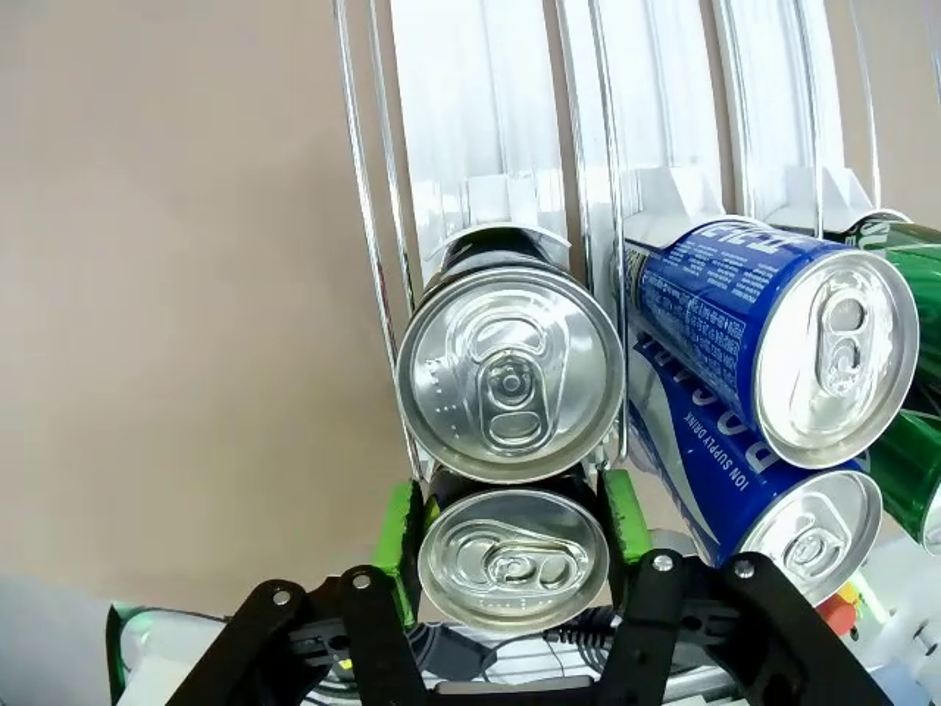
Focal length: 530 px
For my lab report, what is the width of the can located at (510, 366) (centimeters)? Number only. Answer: 5.1
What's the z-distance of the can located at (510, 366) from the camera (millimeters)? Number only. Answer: 119
